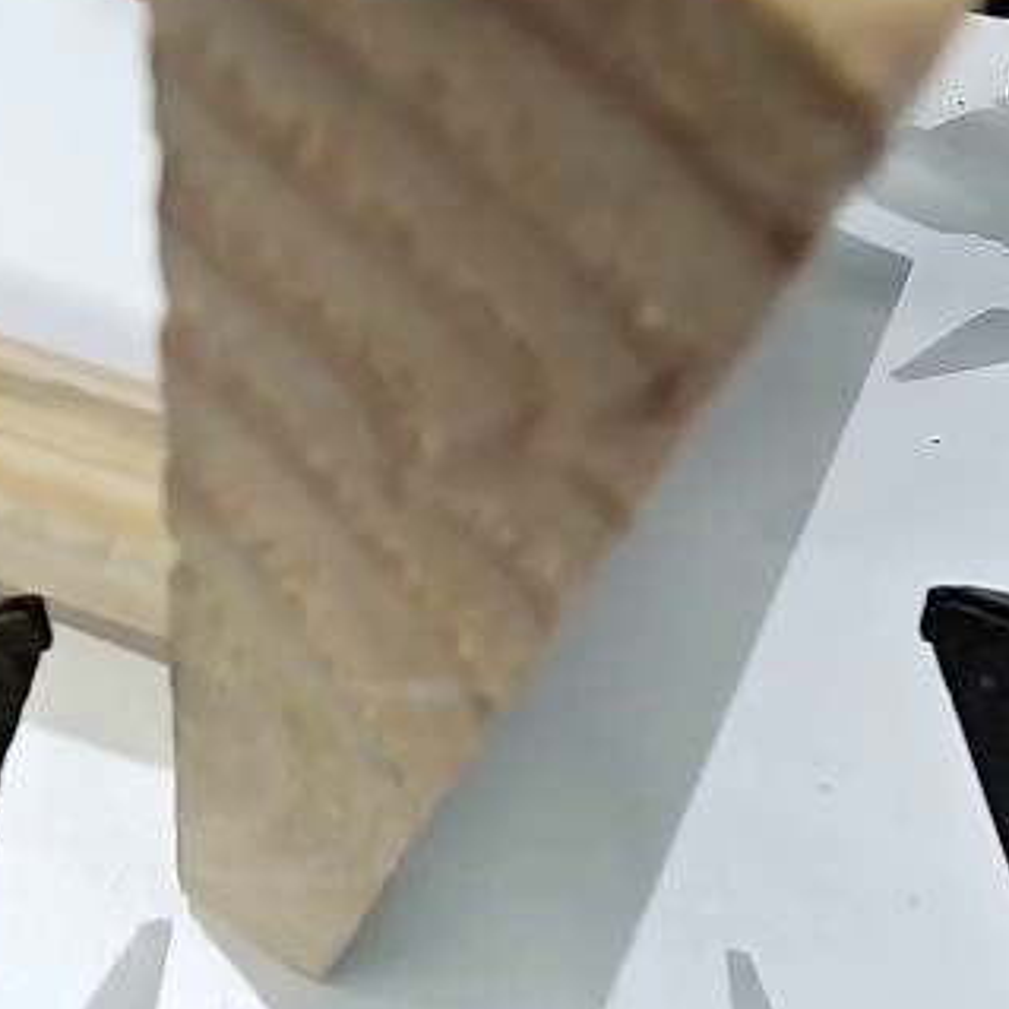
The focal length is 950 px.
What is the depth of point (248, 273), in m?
0.06
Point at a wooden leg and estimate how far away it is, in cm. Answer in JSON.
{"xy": [529, 83], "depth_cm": 4.7}
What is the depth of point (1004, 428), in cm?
24.0
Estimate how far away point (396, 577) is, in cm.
7.7
